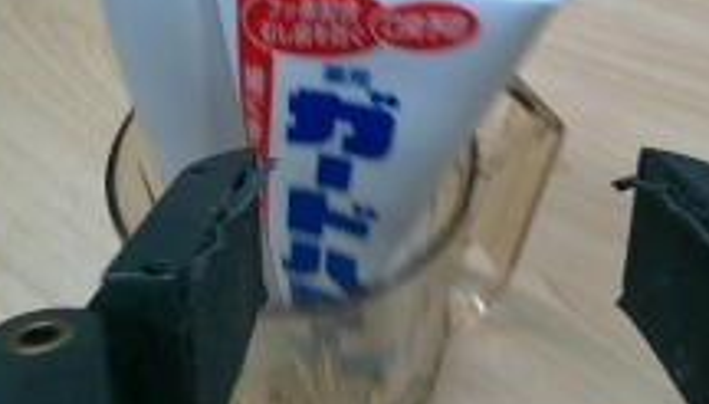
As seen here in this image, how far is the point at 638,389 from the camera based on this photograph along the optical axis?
218mm

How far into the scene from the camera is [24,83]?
1.030 feet

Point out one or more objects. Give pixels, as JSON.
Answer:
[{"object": "clear glass mug", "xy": [349, 385]}]

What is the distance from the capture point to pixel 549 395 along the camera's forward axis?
0.714 feet

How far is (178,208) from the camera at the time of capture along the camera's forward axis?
0.081 metres

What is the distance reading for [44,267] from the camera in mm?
255

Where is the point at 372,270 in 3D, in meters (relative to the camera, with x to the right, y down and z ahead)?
(0.004, 0.014, 0.145)

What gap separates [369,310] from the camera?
143 millimetres

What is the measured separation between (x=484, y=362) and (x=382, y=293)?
97mm

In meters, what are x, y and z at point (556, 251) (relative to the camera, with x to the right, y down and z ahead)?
(0.071, 0.017, 0.249)

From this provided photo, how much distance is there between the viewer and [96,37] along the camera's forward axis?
0.331 m

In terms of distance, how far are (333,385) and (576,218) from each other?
0.430ft

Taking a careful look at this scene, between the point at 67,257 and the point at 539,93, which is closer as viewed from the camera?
the point at 67,257

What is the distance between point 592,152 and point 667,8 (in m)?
0.107

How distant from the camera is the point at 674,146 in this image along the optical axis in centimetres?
27.6

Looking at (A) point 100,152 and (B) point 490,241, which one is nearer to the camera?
(B) point 490,241
